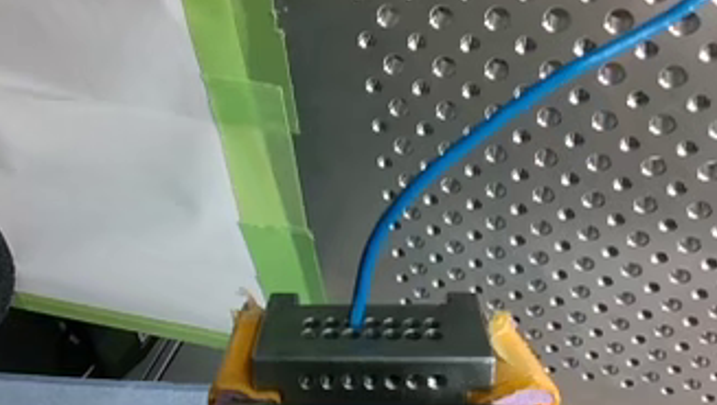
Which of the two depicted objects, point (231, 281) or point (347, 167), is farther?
point (231, 281)

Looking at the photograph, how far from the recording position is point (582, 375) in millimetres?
364

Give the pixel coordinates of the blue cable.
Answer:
(549, 84)

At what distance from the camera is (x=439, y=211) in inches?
12.29

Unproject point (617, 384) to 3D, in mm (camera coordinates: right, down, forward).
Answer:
(143, 100, 359)

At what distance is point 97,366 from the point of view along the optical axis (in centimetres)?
94.9

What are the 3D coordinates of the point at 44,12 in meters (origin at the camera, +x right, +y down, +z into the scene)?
(-0.145, -0.088, 0.313)

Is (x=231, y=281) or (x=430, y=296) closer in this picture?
(x=430, y=296)

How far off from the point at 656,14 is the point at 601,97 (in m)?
0.036

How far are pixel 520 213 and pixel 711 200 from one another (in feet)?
0.249

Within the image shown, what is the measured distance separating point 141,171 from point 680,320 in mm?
288

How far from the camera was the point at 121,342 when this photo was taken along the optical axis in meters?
0.962

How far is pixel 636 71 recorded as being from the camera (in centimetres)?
23.6

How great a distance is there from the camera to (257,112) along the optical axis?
1.002 ft

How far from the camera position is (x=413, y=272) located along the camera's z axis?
34.9 centimetres

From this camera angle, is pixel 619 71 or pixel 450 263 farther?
pixel 450 263

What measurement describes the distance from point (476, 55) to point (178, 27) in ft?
0.422

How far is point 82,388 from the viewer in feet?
1.588
